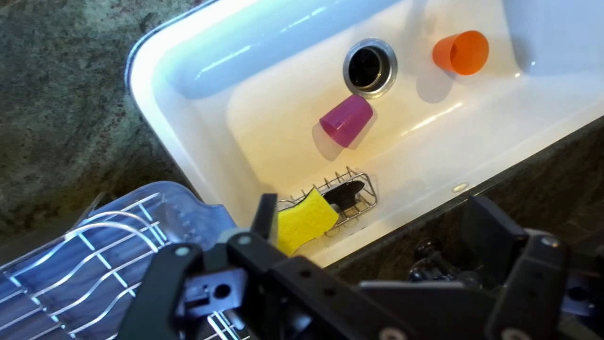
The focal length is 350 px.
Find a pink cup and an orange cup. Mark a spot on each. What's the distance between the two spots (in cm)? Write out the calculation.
Pink cup: pixel (345, 121), depth ≈ 63.0 cm
Orange cup: pixel (460, 52), depth ≈ 62.2 cm
Offset in the image plane ≈ 23.9 cm
Depth offset = 63.0 - 62.2 = 0.8 cm
Straight-line distance = sqrt(offset in the image plane^2 + depth offset^2) = sqrt(23.9^2 + 0.8^2) = 23.9 cm
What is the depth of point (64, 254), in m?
0.38
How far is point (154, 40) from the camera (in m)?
0.38
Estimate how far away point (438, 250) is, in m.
0.54
